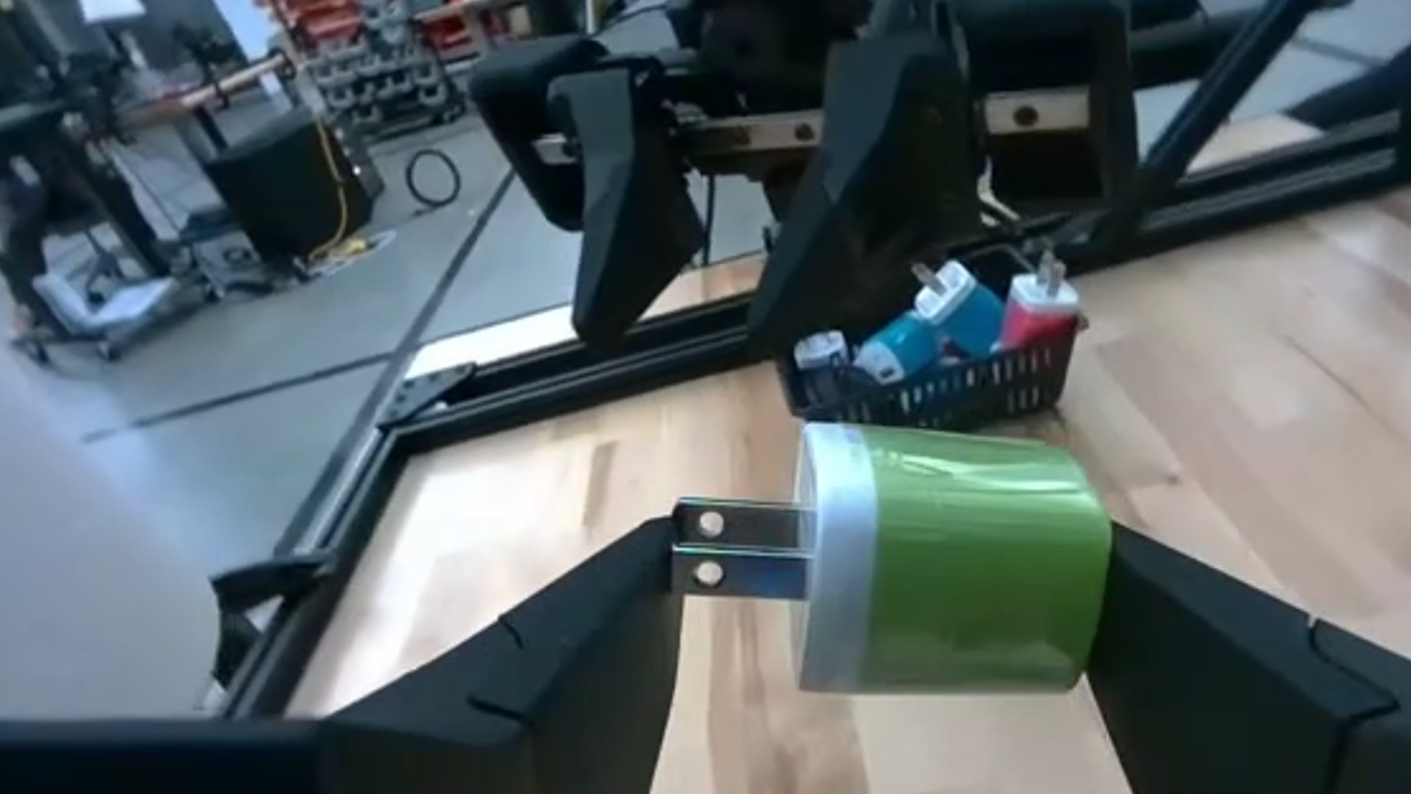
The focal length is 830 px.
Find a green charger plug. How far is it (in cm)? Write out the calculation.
Pixel: (968, 561)
Edges: (885, 691), (898, 430)
Size in pixels = √((898 - 885)² + (691 - 430)²) = 261 px
True size ≈ 2.9 cm
Distance = focal length × true size / size in pixels = 830 × 2.9 / 261 = 9.2 cm
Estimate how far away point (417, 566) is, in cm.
46.2
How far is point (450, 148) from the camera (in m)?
5.060
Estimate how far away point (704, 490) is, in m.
0.457
